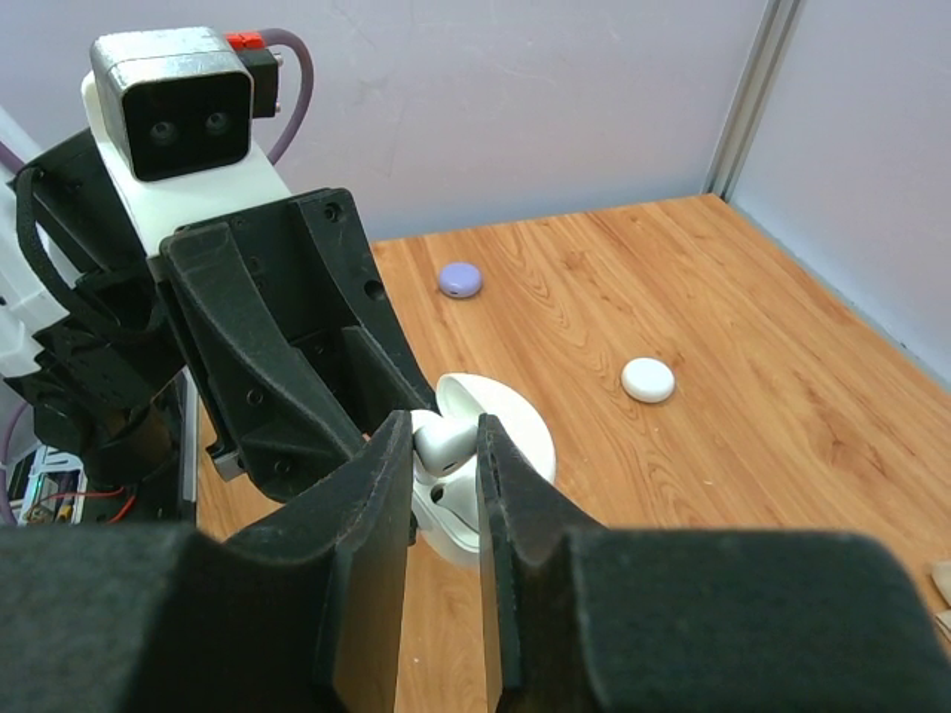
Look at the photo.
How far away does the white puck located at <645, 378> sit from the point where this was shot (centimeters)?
approximately 54.8 centimeters
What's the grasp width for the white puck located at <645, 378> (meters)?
approximately 0.048 meters
